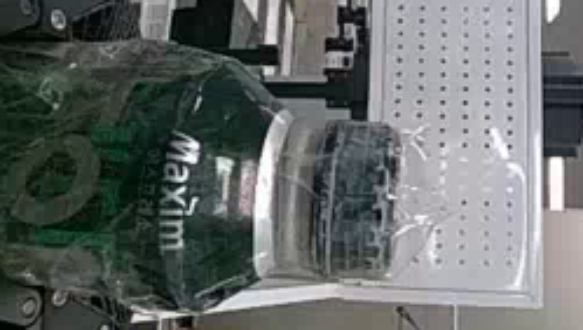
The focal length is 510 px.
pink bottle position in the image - not in view
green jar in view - yes
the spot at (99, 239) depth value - 10.5 cm
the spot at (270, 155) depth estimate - 10.8 cm
